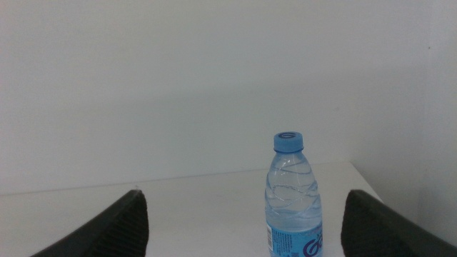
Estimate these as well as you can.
[request] Give the lateral move that would center the gripper on the bottle at pixel (293, 197).
[1] right 6.5 cm [2] left 6.5 cm
[reply] [1] right 6.5 cm
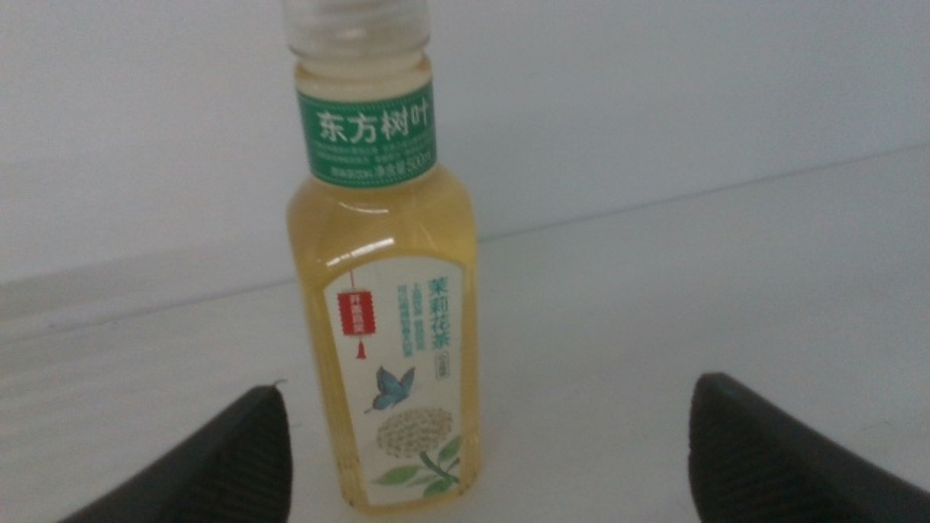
[request] Give the lateral move that would center the gripper on the bottle at pixel (379, 211).
[1] right 3.0 cm [2] left 3.0 cm
[reply] [2] left 3.0 cm
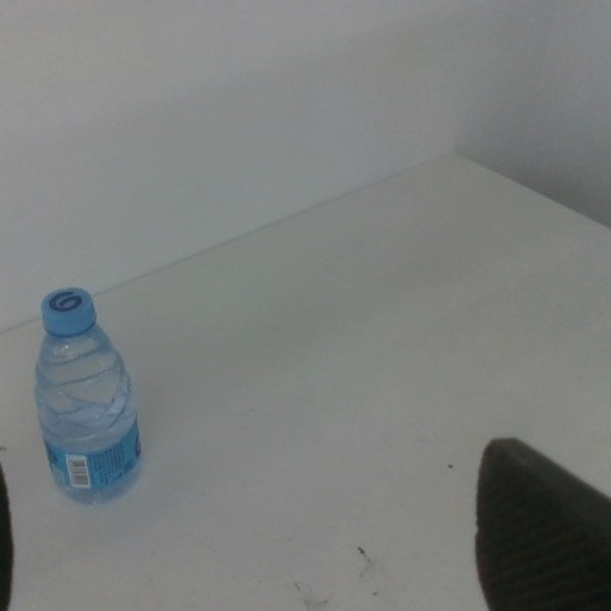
[request] Give the lateral move that would center the gripper on the bottle at pixel (85, 384).
[1] left 8.7 cm [2] right 8.7 cm
[reply] [1] left 8.7 cm
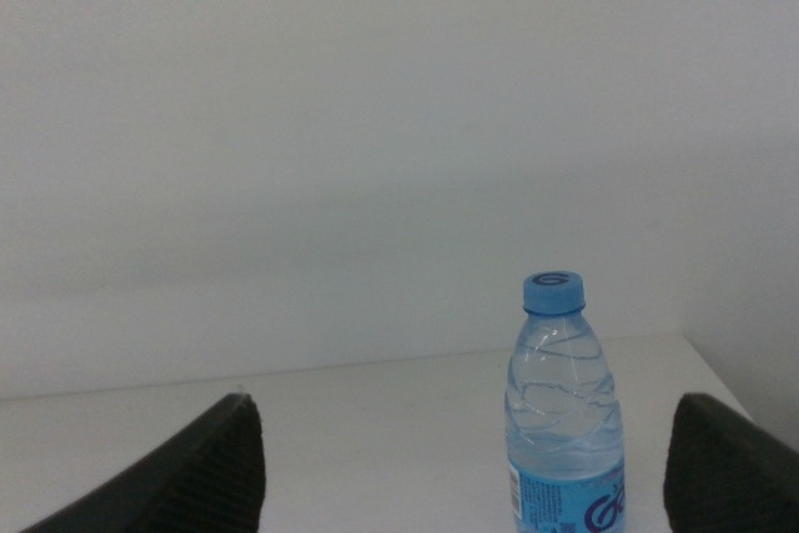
[request] Give the lateral move that would center the gripper on the bottle at pixel (564, 409).
[1] left 6.5 cm [2] right 6.5 cm
[reply] [2] right 6.5 cm
